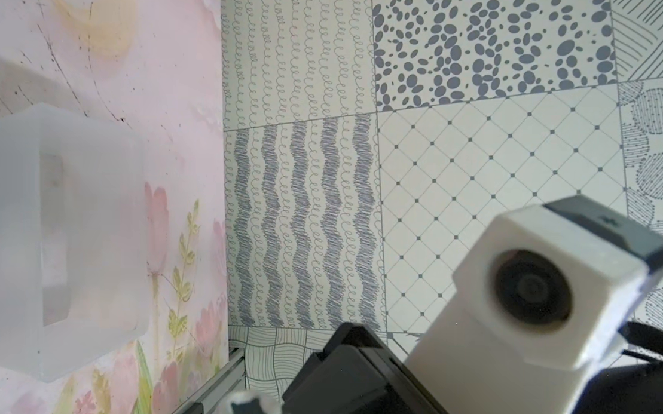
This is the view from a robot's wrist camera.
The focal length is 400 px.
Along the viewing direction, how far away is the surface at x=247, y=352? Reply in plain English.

It's roughly 29.5 inches from the lens.

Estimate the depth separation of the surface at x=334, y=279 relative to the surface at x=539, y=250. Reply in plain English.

Looks like 24.1 inches.

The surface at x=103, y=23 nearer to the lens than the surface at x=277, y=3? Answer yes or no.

Yes

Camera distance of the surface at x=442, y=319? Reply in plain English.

Maybe 6.3 inches.

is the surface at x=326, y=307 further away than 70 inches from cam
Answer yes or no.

No

